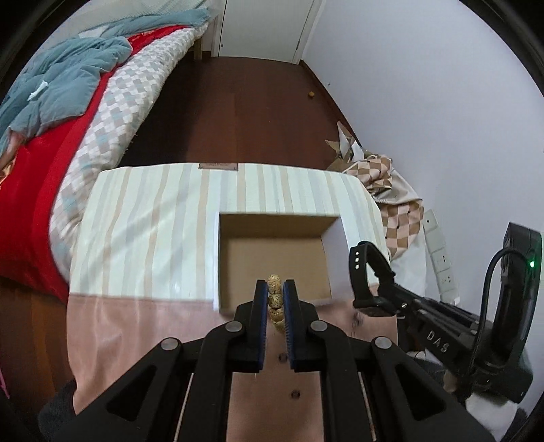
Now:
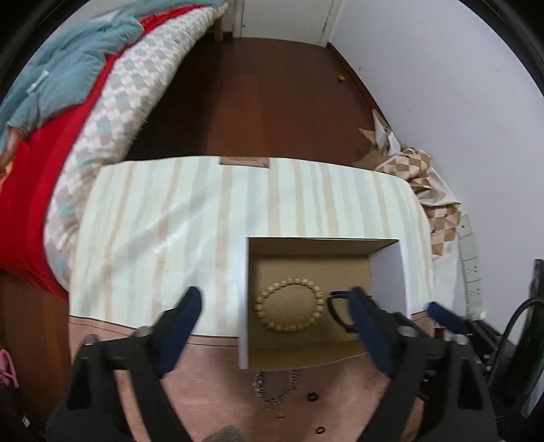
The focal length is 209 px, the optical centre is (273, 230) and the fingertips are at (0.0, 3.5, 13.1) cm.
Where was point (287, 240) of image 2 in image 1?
[250, 217]
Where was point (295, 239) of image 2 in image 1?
[257, 216]
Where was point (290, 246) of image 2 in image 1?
[254, 224]
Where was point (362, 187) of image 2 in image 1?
[314, 181]
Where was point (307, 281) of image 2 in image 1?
[270, 257]
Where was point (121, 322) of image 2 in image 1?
[117, 293]
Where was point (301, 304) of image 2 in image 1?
[265, 276]
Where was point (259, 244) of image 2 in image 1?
[228, 221]
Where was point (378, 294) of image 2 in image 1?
[330, 268]
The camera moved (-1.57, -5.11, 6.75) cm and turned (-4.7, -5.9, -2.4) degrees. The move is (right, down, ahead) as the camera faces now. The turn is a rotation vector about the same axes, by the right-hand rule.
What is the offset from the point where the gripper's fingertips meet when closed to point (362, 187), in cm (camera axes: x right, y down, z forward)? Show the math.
Match in image 1: (314, 181)
Lens distortion: too large to triangulate
Depth by eye ~ 30.3 cm
Right of the camera ~ 13.9 cm
Down from the camera ~ -6.9 cm
From the fingertips = (right, down, depth) - fingertips = (13.9, -6.9, 30.3) - (0.0, 3.5, 13.1) = (13.9, -10.4, 17.2) cm
Between the fingers? no
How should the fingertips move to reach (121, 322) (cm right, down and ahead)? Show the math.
Match in image 1: (117, 293)
Lens distortion: too large to triangulate
Depth by eye ~ 18.8 cm
Right of the camera ~ -18.8 cm
Down from the camera ~ 11.2 cm
From the fingertips = (right, down, depth) - fingertips = (-18.8, 11.2, 18.8) - (0.0, 3.5, 13.1) = (-18.8, 7.7, 5.7) cm
Between the fingers? no
